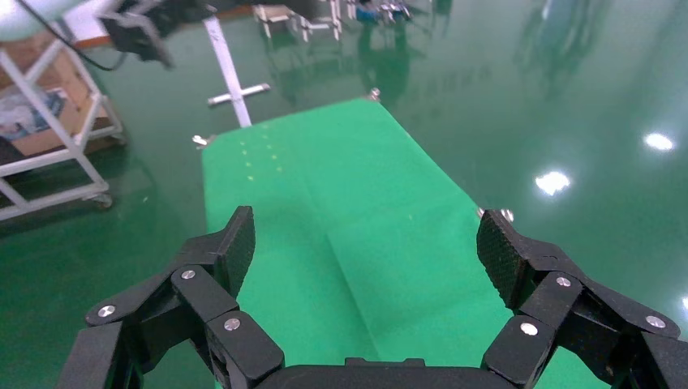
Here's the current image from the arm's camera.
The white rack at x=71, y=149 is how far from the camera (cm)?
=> 163.8 centimetres.
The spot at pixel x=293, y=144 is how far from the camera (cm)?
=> 101.8 centimetres.
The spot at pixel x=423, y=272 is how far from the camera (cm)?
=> 64.5 centimetres.
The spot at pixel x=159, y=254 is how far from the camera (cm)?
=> 160.5 centimetres.
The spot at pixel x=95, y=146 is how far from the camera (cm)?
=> 234.6 centimetres.
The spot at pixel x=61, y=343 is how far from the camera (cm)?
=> 135.9 centimetres.
